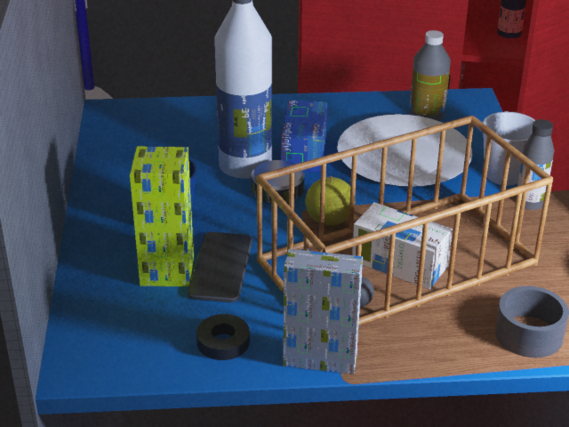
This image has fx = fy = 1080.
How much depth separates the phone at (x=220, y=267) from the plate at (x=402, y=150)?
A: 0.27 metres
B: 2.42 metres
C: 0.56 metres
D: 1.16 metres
A
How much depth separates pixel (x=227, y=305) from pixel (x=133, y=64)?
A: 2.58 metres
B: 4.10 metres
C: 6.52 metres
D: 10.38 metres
A
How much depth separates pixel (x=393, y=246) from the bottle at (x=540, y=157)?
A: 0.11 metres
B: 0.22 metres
B
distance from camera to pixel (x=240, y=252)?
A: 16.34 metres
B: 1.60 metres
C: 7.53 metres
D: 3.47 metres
B
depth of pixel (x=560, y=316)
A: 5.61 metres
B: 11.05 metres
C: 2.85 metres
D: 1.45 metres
D
